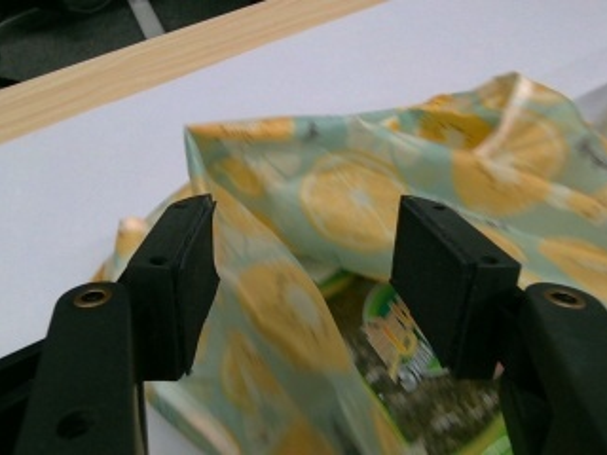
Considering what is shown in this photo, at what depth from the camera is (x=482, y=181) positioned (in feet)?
0.625

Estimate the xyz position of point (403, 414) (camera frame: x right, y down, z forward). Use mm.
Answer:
(45, 84, 187)

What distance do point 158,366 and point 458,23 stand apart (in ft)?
1.288

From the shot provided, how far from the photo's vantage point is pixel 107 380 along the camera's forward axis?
52 mm

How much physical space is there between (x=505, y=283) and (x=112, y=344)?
70mm

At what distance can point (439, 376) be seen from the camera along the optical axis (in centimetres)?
19.5

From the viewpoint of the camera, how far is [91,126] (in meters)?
0.303

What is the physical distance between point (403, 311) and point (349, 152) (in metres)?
0.084

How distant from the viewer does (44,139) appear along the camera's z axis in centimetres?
29.6

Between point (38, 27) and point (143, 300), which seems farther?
point (38, 27)

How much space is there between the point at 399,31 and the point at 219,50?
0.162 metres

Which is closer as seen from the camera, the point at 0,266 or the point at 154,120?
the point at 0,266

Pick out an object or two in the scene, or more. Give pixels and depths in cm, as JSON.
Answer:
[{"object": "packet", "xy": [393, 357], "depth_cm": 19.9}, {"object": "bag", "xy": [446, 190], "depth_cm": 19.4}]

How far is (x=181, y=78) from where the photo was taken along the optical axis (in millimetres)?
331

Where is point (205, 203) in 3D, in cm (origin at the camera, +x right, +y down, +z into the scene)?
(-2.5, -0.6, 10.2)

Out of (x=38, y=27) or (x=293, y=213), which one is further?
(x=38, y=27)

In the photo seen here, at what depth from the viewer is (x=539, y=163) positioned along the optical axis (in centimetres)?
20.4

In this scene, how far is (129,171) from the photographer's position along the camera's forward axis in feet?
0.920
